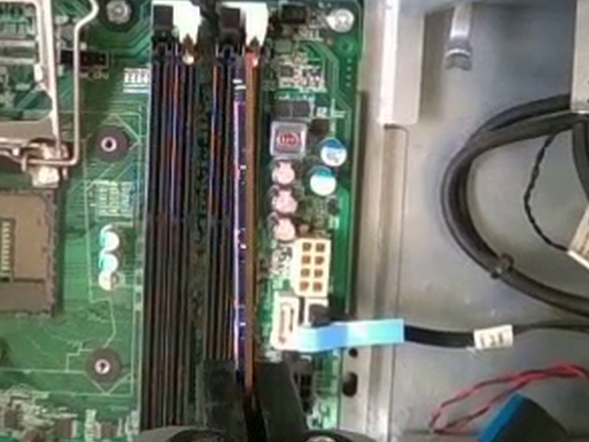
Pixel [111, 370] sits 10.6 inches from the camera.
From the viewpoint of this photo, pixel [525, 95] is 11.2 inches away.
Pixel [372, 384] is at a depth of 11.6 inches.
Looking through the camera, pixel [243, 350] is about 10.3 inches away.
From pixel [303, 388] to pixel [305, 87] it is 3.9 inches.
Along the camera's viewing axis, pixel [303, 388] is 10.8 inches out.
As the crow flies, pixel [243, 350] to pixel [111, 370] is 1.8 inches.
